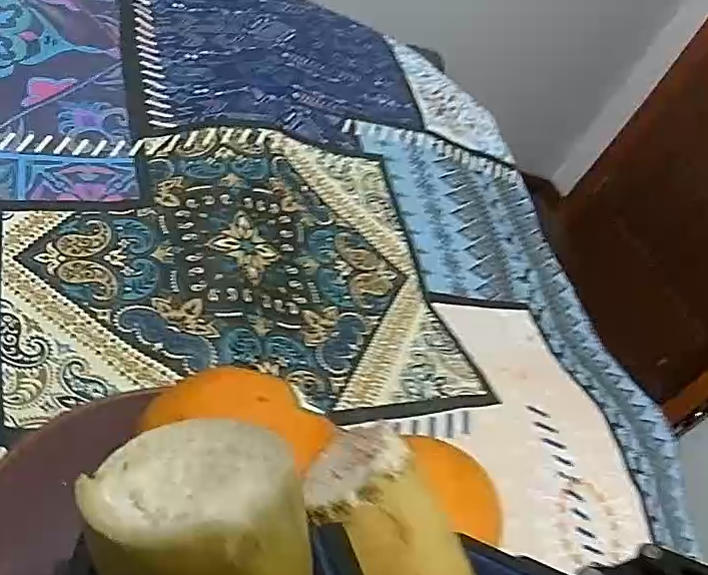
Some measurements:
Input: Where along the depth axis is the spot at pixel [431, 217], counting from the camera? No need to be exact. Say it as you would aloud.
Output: Sixteen inches
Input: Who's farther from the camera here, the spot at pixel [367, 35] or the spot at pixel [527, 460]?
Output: The spot at pixel [367, 35]
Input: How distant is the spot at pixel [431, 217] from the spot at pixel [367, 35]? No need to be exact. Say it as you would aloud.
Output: Seven inches
